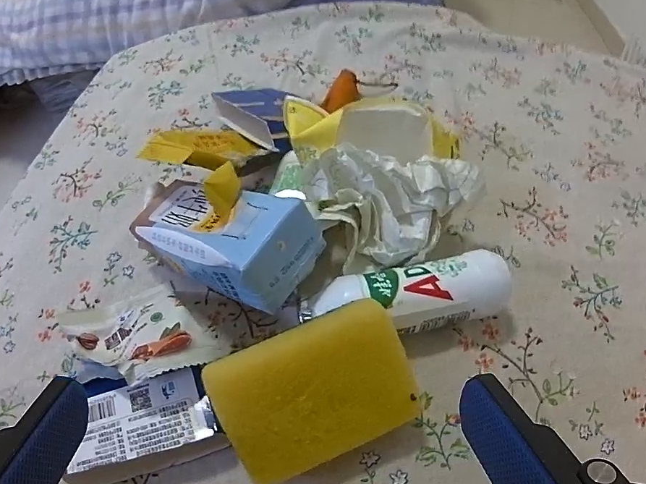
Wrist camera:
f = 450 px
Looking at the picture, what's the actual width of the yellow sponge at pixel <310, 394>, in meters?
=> 0.085
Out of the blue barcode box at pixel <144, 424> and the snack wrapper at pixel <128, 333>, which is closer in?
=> blue barcode box
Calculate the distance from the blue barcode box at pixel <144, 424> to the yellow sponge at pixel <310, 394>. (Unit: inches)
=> 3.3
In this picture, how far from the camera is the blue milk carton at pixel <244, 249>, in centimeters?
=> 20.5
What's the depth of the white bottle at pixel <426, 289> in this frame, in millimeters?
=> 215
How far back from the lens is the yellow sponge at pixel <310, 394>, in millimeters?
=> 182
